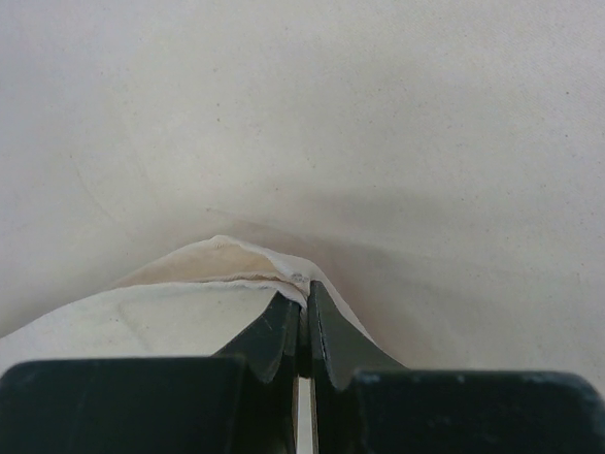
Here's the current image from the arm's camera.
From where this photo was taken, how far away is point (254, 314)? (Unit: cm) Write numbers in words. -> Eighteen centimetres.
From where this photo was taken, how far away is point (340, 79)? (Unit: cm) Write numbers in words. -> Seventeen centimetres.
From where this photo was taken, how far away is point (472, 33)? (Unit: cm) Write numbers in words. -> Fifteen centimetres.
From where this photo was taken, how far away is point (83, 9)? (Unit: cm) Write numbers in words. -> Twenty centimetres.
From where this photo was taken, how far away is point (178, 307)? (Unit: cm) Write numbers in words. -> Nineteen centimetres.
